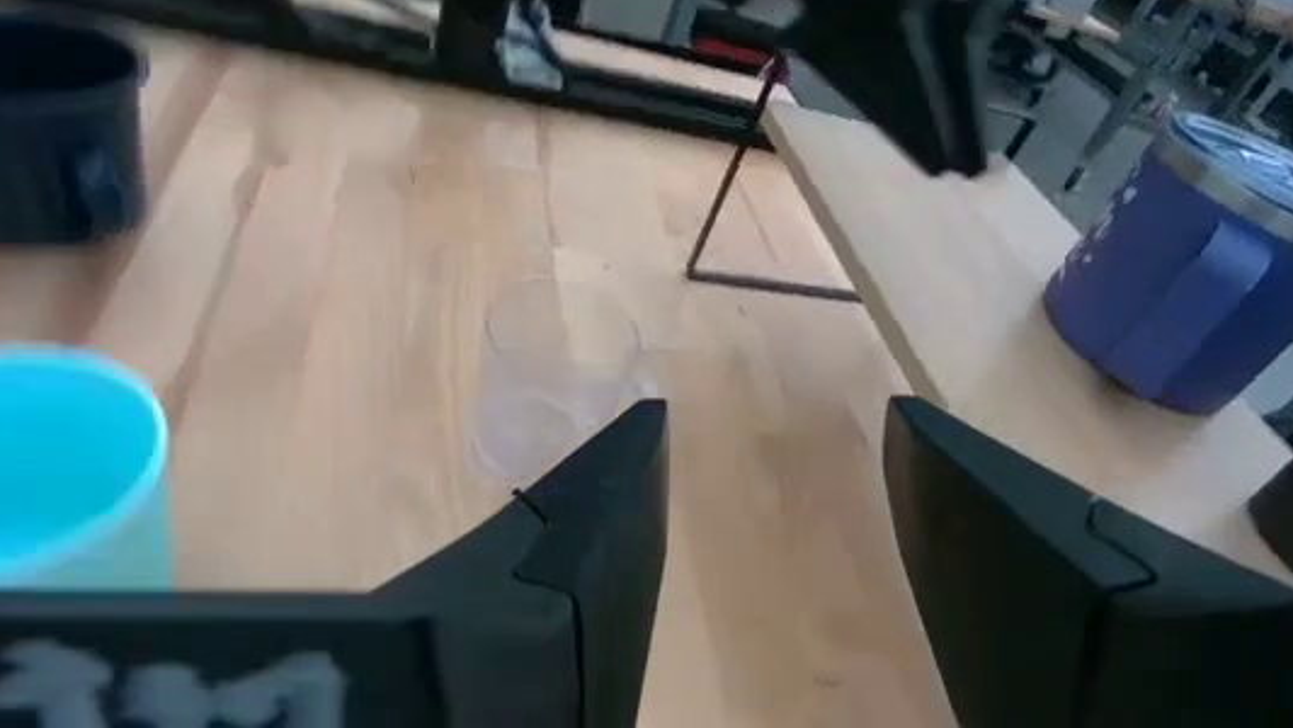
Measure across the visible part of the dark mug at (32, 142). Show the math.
Physical size ≈ 11.9 cm
Endpoints: (32, 18), (32, 243)
Size in pixels = 243 - 18 = 225 px
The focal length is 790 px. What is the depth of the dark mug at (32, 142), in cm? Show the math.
Depth = focal length · physical size / size in pixels = 790 · 11.9 / 225 = 41.8 cm
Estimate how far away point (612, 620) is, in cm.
6.9
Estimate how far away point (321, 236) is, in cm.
47.6
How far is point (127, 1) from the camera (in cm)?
57.7
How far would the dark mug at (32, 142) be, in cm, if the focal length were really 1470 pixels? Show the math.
Depth = focal length · physical size / size in pixels = 1470 · 11.9 / 225 = 77.7 cm
